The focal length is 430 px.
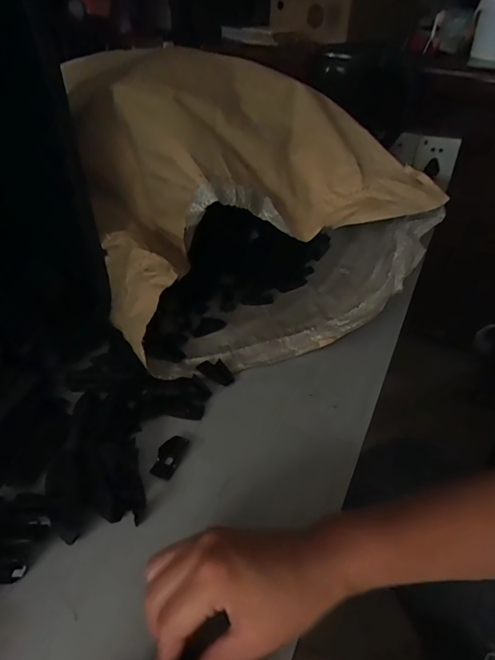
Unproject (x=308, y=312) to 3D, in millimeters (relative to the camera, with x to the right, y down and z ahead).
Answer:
(75, -21, 532)

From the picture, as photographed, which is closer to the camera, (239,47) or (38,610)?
(38,610)

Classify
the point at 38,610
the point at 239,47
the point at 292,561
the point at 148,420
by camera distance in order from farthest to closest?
the point at 239,47
the point at 148,420
the point at 38,610
the point at 292,561

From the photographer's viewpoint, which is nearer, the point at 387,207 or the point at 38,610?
the point at 38,610

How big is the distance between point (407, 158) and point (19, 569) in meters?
1.07

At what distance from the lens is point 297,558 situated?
26.1cm

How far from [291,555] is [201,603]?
0.06 metres

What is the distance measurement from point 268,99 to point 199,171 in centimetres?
18.3

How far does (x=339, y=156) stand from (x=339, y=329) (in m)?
0.19

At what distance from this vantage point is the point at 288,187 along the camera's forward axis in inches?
18.55

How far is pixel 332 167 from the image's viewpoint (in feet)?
1.57

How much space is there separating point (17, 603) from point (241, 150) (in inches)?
16.77

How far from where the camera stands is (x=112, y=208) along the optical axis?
1.541 feet

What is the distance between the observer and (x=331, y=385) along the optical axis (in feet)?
1.47

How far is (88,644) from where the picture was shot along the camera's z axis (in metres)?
0.28

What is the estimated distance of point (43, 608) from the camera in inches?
11.36

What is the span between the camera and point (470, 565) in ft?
0.93

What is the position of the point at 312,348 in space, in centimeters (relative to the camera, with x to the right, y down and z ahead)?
(7.4, 2.0, 49.0)

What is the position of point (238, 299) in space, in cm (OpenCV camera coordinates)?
(-1.2, -4.0, 56.3)

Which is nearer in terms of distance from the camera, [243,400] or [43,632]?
[43,632]

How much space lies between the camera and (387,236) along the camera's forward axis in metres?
0.51

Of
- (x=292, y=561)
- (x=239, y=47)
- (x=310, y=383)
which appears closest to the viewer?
(x=292, y=561)

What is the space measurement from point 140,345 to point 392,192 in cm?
30.6
